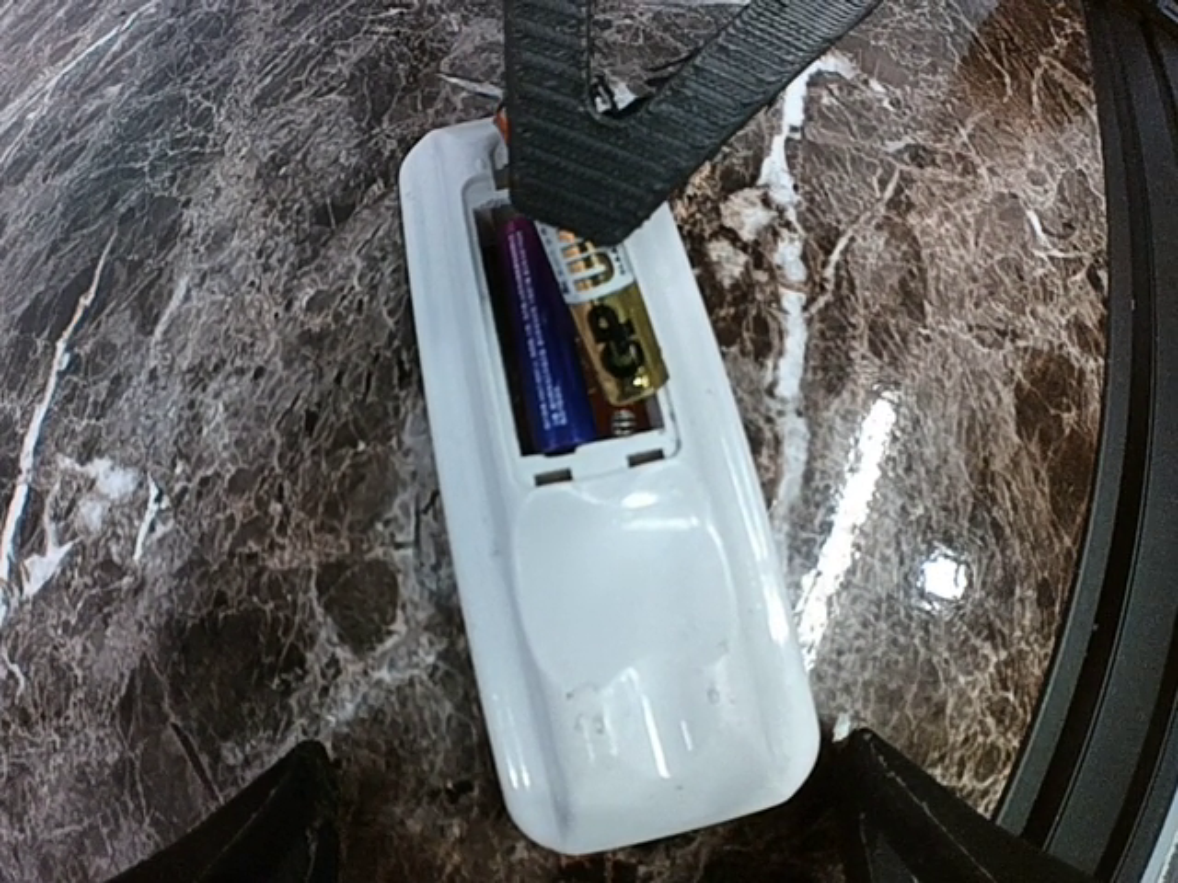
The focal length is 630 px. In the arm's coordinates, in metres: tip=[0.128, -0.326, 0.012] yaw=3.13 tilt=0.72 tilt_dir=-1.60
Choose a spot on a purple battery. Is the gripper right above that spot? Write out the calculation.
Purple battery: pixel (558, 409)
Going straight down, the gripper lands at: (588, 778)
Error right in the picture: about -0.004 m
Error up in the picture: about 0.057 m
Picture right, in the arm's axes = (cos(yaw), sin(yaw)) = (cos(3.13), sin(3.13)) = (-1.000, 0.012)
Picture up, in the arm's axes = (-sin(yaw), cos(yaw)) = (-0.012, -1.000)
Move = error right * picture right + error up * picture up = -0.004 * (-1.000, 0.012) + 0.057 * (-0.012, -1.000) = (0.003, -0.057) m
Target = tip + move = (0.128, -0.326) + (0.003, -0.057) = (0.131, -0.383) m
Length of the move = sqrt(0.003^2 + (-0.057)^2) = 0.057 m
Lined up (within 0.02 m)? 0.057 >= 0.02, so no
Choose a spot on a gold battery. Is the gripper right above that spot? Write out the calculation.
Gold battery: pixel (599, 286)
Going straight down, the gripper lands at: (588, 778)
Error right in the picture: about 0.002 m
Error up in the picture: about 0.070 m
Picture right, in the arm's axes = (cos(yaw), sin(yaw)) = (cos(3.13), sin(3.13)) = (-1.000, 0.012)
Picture up, in the arm's axes = (-sin(yaw), cos(yaw)) = (-0.012, -1.000)
Move = error right * picture right + error up * picture up = 0.002 * (-1.000, 0.012) + 0.070 * (-0.012, -1.000) = (-0.003, -0.070) m
Target = tip + move = (0.128, -0.326) + (-0.003, -0.070) = (0.125, -0.396) m
Length of the move = sqrt((-0.003)^2 + (-0.070)^2) = 0.070 m
Lined up (within 0.02 m)? 0.070 >= 0.02, so no
